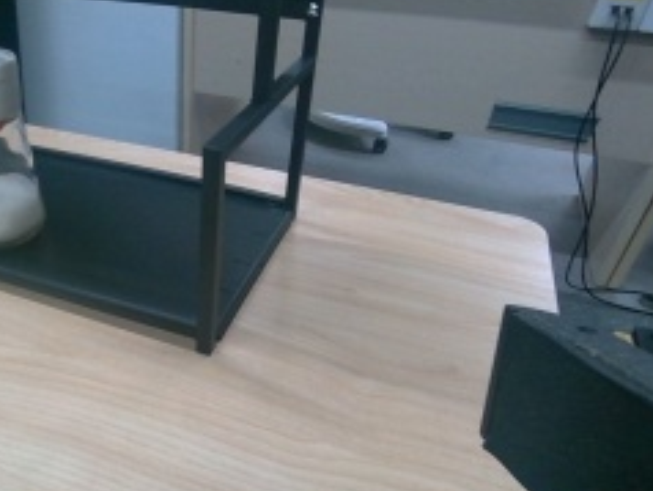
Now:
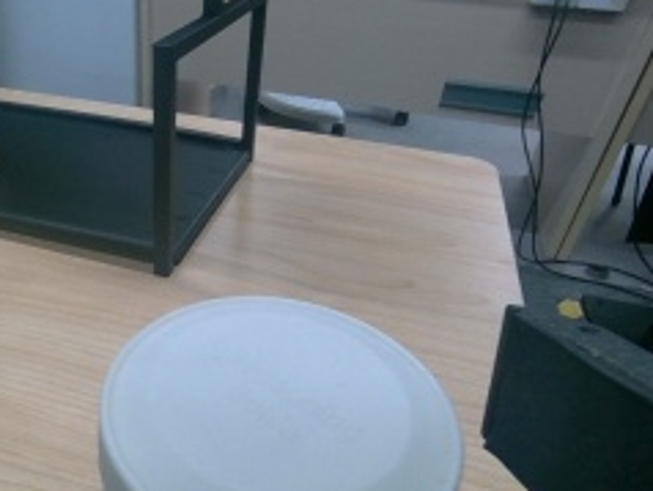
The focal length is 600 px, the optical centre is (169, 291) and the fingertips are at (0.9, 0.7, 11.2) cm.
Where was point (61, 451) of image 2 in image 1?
out of view
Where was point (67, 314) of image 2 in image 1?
[111, 394]
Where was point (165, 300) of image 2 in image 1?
[208, 382]
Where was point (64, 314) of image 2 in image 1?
[108, 394]
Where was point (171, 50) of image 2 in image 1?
[219, 152]
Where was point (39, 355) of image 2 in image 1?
[84, 441]
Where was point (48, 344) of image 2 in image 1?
[92, 428]
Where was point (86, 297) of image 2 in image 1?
[130, 376]
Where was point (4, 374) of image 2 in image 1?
[50, 461]
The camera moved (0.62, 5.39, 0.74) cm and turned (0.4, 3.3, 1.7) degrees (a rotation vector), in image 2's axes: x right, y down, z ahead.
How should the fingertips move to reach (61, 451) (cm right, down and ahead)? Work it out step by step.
Match in image 1: out of view, so can't triangulate
Estimated depth ≈ 27.2 cm
Right of the camera = (x - centre x) × depth / focal length = (61 - 169) × 27.2 / 600 = -4.9 cm
Down from the camera = (y - centre y) × depth / focal length = (451 - 291) × 27.2 / 600 = 7.3 cm
From the fingertips = (right, down, depth) - fingertips = (-4.9, 7.3, 27.2) - (0.9, 0.7, 11.2) = (-5.8, 6.6, 16.0) cm
Between the fingers? no
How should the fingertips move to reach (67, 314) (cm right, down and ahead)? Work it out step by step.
Match in image 1: (111, 394)
Lens distortion: small
With the camera's turn undone = (111, 394) rotated by (-0.4, -3.3, -1.7) degrees = (79, 401)
Shift in y = 401 - 314 = 87 px
Pixels from centre = 401 - 291 = 110 px
Depth = (focal length × move down - pixels from centre × move ahead) / shift = (600 × 5.39 - 110 × 0.74) / 87 = (3234 - 81.4) / 87 = 3152.6 / 87 = 36.2 cm
Right of the camera = (x - centre x) × depth / focal length = (67 - 169) × 36.2 / 600 = -6.2 cm
Down from the camera = (y - centre y) × depth / focal length = (314 - 291) × 36.2 / 600 = 1.4 cm
From the fingertips = (right, down, depth) - fingertips = (-6.2, 1.4, 36.2) - (0.9, 0.7, 11.2) = (-7.1, 0.7, 25.0) cm
Between the fingers? no
